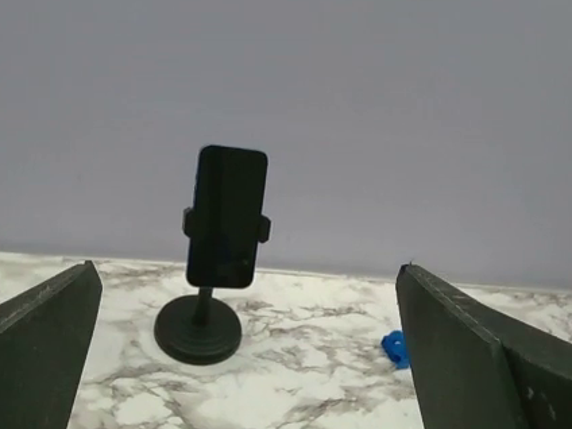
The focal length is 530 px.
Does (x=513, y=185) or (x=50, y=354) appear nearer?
(x=50, y=354)

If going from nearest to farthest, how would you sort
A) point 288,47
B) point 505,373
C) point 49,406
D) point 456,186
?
point 505,373 < point 49,406 < point 288,47 < point 456,186

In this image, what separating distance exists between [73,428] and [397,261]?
54.2cm

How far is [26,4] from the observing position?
1.863 feet

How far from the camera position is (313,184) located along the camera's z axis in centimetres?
76.1

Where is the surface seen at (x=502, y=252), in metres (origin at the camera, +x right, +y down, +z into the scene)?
(0.364, 0.065, 0.899)

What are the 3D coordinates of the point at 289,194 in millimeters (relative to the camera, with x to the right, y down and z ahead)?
(4, -28, 765)

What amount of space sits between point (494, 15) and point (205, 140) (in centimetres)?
39.8

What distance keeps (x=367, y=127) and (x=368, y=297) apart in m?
0.267

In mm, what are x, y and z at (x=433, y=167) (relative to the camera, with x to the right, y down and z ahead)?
(215, -68, 779)

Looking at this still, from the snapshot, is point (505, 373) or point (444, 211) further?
point (444, 211)

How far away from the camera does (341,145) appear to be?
0.732 m

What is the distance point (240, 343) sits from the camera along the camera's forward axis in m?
0.683

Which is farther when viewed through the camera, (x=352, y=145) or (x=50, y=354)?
(x=352, y=145)

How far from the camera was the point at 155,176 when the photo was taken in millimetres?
713

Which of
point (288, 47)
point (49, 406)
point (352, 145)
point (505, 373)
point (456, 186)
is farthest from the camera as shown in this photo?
point (456, 186)

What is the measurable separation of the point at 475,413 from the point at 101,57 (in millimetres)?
616

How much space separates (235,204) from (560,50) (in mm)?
494

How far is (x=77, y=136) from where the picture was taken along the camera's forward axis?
0.663m

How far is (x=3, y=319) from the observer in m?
0.100

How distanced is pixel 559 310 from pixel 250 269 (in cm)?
62.4

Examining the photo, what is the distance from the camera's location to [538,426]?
0.242 ft

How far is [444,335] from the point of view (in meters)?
0.112
